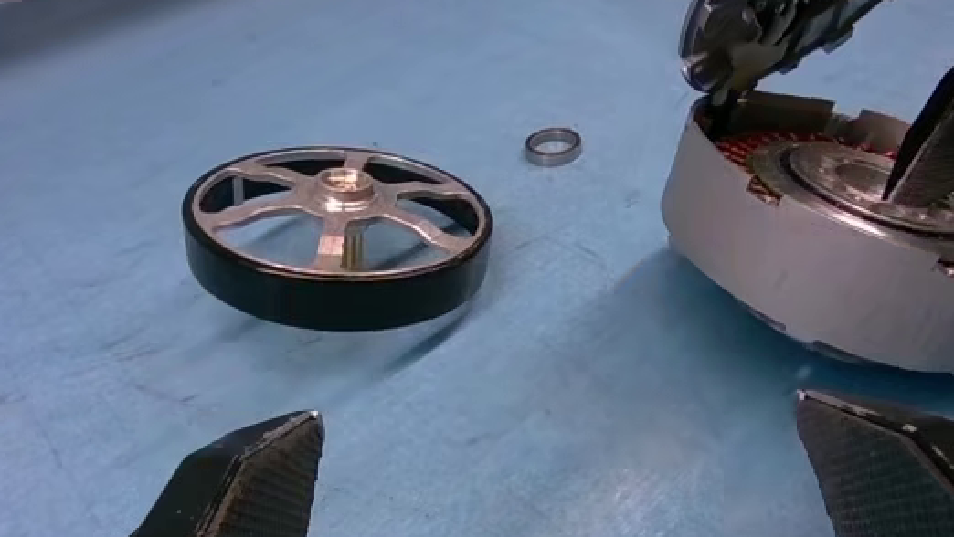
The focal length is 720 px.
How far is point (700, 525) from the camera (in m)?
0.144
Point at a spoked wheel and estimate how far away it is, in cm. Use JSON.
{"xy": [337, 190], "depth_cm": 19.0}
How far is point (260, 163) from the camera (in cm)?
21.1
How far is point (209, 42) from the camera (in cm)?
34.5
